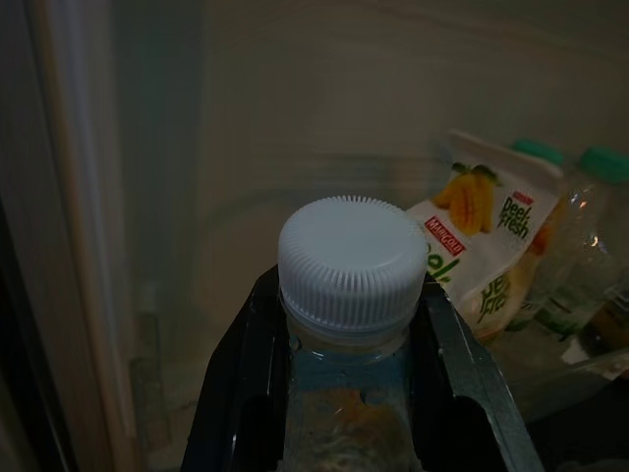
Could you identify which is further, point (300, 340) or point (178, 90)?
point (178, 90)

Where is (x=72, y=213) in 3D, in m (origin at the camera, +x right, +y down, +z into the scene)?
(-0.119, -0.010, 0.192)

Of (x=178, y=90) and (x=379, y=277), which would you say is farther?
(x=178, y=90)

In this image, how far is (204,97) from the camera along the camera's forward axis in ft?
0.677

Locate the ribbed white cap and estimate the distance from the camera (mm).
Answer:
[351, 261], 69 mm

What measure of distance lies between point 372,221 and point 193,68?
15.6 centimetres

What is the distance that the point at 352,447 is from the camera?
85 mm

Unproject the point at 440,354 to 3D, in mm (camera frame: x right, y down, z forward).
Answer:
(21, 21, 69)

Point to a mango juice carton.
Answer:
[481,247]

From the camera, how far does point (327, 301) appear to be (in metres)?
0.068

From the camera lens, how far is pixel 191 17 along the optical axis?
179 mm

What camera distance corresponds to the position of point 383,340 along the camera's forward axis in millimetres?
73

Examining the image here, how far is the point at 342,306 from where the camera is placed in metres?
0.067

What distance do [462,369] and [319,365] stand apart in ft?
0.084

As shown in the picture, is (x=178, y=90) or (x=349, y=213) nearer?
(x=349, y=213)

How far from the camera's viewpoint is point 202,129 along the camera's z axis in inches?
8.50

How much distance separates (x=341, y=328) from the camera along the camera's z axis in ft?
0.229

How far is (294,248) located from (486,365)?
0.039 meters
